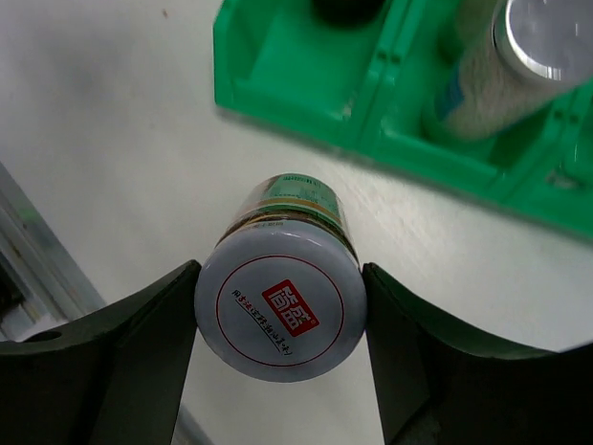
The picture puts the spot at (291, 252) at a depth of 4.6 inches.
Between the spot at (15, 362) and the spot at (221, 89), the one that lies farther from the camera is the spot at (221, 89).
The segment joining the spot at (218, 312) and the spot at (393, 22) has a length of 8.9 inches.
